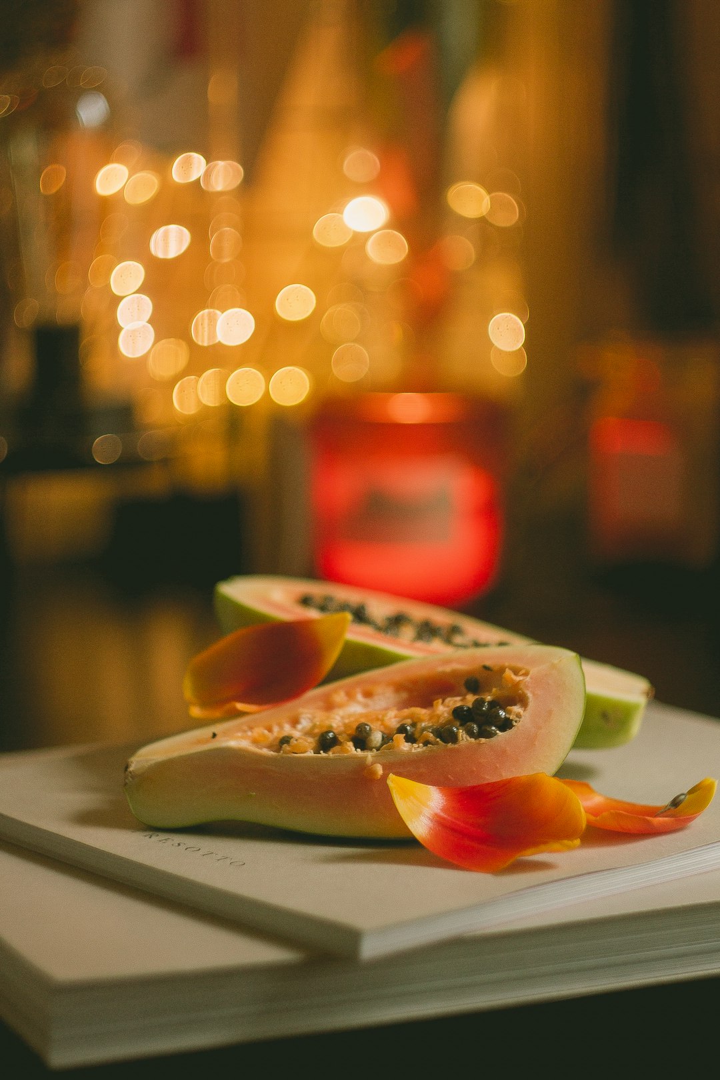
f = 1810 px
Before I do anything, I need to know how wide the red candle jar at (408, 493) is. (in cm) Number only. 10.3
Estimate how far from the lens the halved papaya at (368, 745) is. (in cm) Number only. 56.5
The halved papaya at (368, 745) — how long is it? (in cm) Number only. 14.4
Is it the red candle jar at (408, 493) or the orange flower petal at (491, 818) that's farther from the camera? red candle jar
